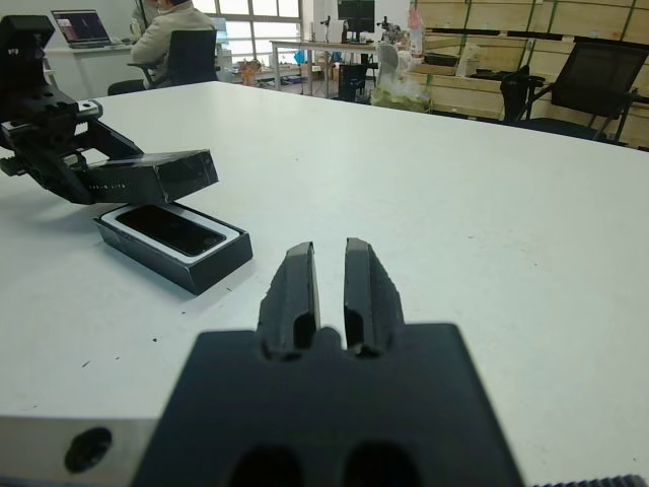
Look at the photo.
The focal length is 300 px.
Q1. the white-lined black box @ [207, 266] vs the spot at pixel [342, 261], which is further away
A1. The spot at pixel [342, 261].

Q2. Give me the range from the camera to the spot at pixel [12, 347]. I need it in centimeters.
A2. Approx. 15.0 centimeters.

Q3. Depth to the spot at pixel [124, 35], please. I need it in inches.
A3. Approx. 98.5 inches.

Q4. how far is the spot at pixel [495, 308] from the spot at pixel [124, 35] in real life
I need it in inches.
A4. Approx. 140.9 inches.

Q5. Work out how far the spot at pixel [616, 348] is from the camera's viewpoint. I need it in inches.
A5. Approx. 6.3 inches.

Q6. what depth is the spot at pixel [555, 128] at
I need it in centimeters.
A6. Approx. 170.1 centimeters.

